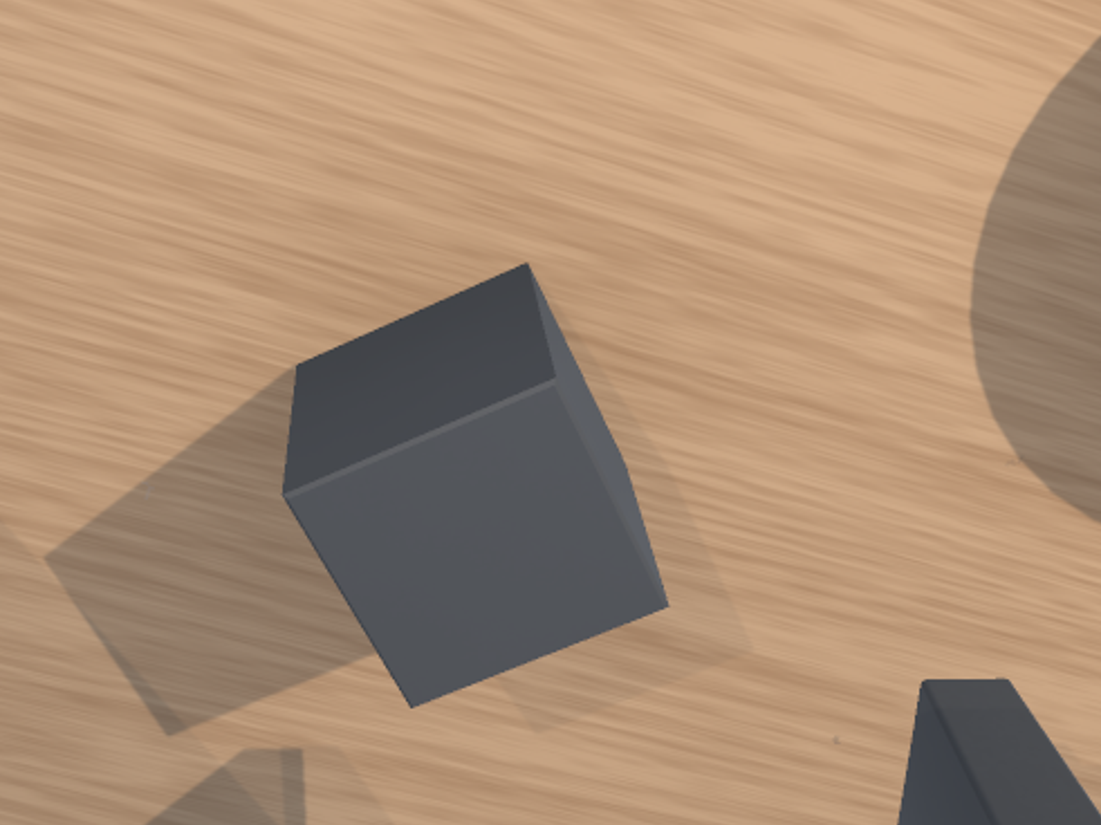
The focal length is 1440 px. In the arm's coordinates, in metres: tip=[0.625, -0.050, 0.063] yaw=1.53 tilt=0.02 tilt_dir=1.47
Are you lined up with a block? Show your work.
Block: pixel (467, 489)
Spot straight below the gripper: (410, 566)
Gap right in the image ≈ 0.007 m
Gap up in the image ≈ 0.010 m
Image right, in the arm's axes = (cos(yaw), sin(yaw)) = (cos(1.53), sin(1.53)) = (0.041, 0.999)
Image up, in the arm's axes = (-sin(yaw), cos(yaw)) = (-0.999, 0.041)
Move = gap right × image right + gap up × image up = 0.007 × (0.041, 0.999) + 0.010 × (-0.999, 0.041) = (-0.010, 0.007) m
Target = tip + move = (0.625, -0.050) + (-0.010, 0.007) = (0.615, -0.043) m
Distance to move = √((-0.010)² + 0.007²) = 0.012 m
Lined up (within 0.02 m)? 0.012 < 0.02, so yes
